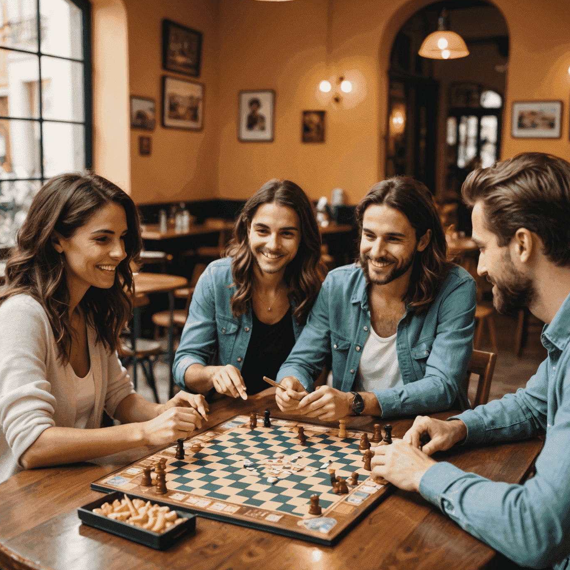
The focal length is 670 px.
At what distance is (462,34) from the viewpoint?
10222mm

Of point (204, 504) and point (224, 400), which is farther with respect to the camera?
point (224, 400)

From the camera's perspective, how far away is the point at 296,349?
2.34 m

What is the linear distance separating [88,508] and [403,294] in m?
1.37

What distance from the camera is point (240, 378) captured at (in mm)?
2015

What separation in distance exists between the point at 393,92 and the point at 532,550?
7.85m

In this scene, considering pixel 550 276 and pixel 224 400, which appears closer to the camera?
pixel 550 276

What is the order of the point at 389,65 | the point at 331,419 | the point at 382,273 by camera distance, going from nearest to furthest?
the point at 331,419 < the point at 382,273 < the point at 389,65

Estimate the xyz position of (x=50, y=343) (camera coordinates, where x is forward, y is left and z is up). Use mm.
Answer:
(1721, 601, -150)

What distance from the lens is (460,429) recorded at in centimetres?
167

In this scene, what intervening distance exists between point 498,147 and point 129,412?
33.4 ft

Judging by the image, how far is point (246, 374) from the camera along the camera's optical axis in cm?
257

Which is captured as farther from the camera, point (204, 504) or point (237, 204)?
point (237, 204)

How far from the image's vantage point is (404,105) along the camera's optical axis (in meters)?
8.85

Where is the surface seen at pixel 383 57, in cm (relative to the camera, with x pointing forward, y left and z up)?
(772, -113, 262)

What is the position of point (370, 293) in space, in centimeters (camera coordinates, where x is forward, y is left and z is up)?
(234, -30, -3)

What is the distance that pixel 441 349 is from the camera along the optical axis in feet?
6.99

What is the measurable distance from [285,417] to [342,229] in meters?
5.57

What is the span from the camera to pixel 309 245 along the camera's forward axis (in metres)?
2.54

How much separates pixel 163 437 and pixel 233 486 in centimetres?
26

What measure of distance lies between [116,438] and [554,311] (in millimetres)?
1021

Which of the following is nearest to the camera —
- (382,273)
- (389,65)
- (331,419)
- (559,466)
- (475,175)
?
(559,466)

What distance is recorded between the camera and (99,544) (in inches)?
45.9
